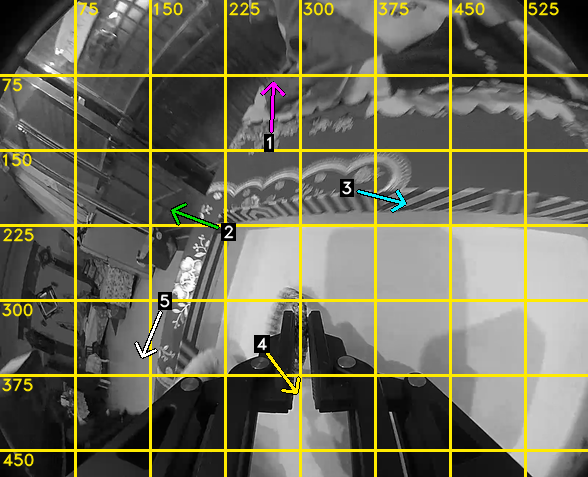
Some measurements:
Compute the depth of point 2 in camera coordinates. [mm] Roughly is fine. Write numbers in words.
one thousand four hundred forty-eight millimetres
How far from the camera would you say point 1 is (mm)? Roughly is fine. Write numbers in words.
two hundred ninety-two millimetres
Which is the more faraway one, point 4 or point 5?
point 5
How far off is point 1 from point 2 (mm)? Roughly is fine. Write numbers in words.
one thousand four hundred forty-five millimetres
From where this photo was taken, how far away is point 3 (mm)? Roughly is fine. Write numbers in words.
one hundred twenty-one millimetres
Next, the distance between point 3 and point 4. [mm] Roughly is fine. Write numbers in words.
one hundred forty-three millimetres
